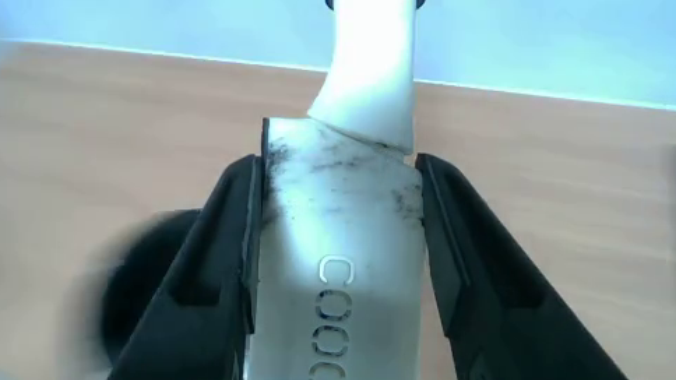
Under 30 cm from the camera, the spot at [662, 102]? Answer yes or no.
No.
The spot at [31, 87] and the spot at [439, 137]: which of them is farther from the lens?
The spot at [31, 87] is deeper.
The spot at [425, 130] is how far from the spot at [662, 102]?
29.1 cm or so.
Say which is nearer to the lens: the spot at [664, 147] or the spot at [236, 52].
The spot at [664, 147] is closest.
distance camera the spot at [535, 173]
Looks like 57.0 cm.
